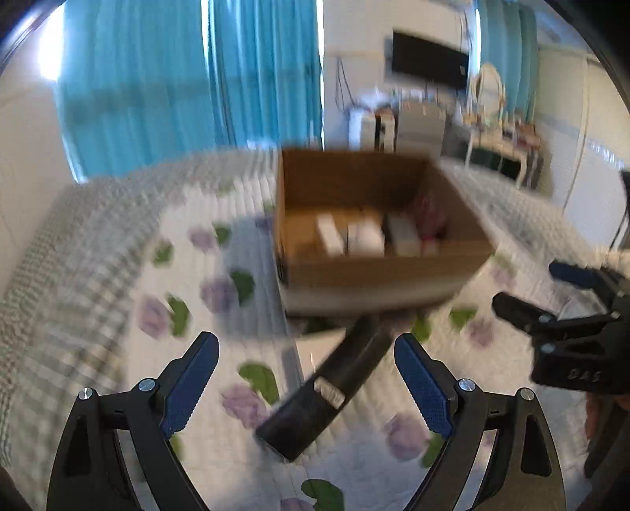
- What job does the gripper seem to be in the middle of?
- It seems to be moving in to pick up the dark oblong item from the bed, perhaps to pack it away.
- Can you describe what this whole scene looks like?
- A gripper with black arms and blue pads is held over a bed with a pale, flower-patterned cover, where a dark oblong item with a small white label lies near an open cardboard box. Behind the bed are bright blue curtains, a wall-mounted screen and a small table with a mirror. Another black gripper reaches in from the right.
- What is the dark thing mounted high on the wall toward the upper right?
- A flat screen, likely a TV
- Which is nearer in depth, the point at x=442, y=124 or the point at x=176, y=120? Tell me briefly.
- Pretty sure it's the point at x=176, y=120.
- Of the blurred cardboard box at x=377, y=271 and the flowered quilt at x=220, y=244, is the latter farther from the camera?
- Yes
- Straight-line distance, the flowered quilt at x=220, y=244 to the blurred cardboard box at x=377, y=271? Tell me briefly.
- Somewhere around 20.6cm.
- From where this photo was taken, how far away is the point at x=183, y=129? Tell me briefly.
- Approximately 123.5cm.
